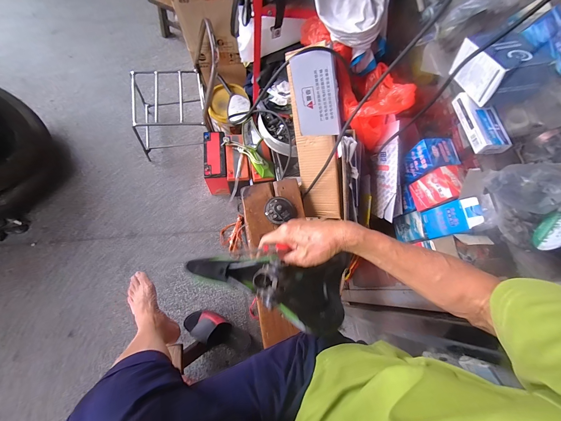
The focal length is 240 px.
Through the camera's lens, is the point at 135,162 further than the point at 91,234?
Yes

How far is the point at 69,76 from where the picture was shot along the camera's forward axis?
46.50 inches

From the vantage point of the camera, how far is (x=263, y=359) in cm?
38.0

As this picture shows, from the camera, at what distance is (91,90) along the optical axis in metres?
1.15

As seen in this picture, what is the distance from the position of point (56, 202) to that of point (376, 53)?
122.1cm

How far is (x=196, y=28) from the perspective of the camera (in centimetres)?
83.2

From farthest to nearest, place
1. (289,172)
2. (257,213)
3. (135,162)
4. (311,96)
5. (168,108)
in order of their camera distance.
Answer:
(168,108) → (135,162) → (289,172) → (257,213) → (311,96)

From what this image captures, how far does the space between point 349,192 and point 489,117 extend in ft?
0.82

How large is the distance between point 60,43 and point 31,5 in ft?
1.22

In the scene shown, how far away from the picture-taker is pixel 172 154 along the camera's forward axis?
3.447ft

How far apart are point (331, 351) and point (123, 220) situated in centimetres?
89.9

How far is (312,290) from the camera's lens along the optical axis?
1.272ft

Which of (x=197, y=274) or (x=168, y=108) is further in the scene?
(x=168, y=108)

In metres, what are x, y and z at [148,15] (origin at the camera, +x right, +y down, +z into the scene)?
(-0.698, -1.034, 1.291)

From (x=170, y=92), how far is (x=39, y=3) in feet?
3.37

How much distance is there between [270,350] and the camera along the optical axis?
1.309 feet

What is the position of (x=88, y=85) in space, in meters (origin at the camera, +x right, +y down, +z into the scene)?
(-0.915, -0.596, 1.162)

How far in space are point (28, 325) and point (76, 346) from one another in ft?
0.58

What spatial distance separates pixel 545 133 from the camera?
0.38 m

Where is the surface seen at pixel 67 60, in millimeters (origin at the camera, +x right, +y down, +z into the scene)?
(-1056, -744, 1208)

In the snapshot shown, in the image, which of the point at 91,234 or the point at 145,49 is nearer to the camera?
the point at 91,234

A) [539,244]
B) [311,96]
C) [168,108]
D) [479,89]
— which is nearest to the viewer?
[539,244]

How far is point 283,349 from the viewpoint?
1.295ft
